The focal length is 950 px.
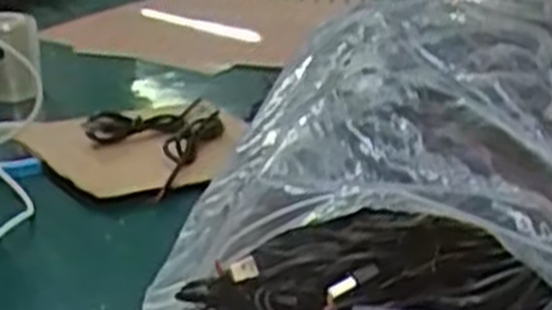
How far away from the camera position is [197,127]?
678 millimetres

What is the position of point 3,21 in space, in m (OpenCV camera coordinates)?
(-0.221, -0.108, 0.768)

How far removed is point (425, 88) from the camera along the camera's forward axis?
442 mm

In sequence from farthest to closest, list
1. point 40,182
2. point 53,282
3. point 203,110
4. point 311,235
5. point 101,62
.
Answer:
point 101,62 → point 203,110 → point 40,182 → point 53,282 → point 311,235

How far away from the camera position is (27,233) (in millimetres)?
544

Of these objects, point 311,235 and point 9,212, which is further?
point 9,212

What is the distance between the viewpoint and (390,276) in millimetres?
414

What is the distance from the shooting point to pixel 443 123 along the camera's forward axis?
43.5 cm

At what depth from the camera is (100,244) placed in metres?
0.541

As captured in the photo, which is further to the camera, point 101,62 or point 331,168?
point 101,62

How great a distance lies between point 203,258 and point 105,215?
0.140m

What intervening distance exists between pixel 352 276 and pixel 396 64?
0.392ft

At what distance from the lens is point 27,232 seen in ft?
1.790

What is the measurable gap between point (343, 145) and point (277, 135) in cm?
4.7

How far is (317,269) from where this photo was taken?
16.67 inches

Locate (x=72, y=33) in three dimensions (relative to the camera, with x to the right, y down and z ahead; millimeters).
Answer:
(-212, -126, 987)

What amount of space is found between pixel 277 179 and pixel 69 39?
0.620 m

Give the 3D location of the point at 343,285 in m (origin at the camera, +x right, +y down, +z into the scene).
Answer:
(0.029, 0.057, 0.409)

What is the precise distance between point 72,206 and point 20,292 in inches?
3.94

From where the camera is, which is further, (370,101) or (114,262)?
(114,262)

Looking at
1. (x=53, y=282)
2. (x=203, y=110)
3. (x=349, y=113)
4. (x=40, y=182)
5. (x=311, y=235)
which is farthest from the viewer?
(x=203, y=110)

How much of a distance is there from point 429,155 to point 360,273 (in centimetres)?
6.4

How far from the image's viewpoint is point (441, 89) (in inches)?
17.36
